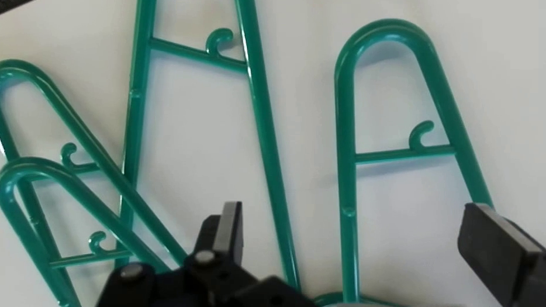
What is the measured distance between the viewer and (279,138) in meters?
0.207

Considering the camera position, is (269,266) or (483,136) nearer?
(483,136)

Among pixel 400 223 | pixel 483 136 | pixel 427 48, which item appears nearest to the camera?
pixel 427 48

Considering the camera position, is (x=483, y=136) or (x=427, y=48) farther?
(x=483, y=136)

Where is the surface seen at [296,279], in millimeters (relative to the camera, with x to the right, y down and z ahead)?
(14, 75, 235)

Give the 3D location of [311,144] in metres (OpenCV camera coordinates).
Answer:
(0.020, -0.005, 0.207)

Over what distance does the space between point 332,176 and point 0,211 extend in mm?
201

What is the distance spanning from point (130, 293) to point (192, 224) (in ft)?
0.430

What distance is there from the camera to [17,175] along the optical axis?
0.195 meters

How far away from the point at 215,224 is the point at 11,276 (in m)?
0.203

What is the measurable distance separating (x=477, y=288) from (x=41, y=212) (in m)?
0.257

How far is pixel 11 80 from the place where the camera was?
0.687 feet

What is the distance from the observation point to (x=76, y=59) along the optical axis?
0.665 ft

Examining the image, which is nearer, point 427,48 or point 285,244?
point 427,48

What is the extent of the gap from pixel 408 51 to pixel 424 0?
22 millimetres

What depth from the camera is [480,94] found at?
191 mm

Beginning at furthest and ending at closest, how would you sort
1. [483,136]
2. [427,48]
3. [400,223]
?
1. [400,223]
2. [483,136]
3. [427,48]

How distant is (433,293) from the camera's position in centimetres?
23.3

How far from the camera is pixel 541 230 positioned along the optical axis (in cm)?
21.3

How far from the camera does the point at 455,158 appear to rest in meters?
0.202

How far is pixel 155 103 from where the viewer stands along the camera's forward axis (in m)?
0.206

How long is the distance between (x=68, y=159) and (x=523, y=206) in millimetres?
243

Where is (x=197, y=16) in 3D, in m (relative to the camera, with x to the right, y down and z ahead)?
(-0.035, -0.064, 0.190)
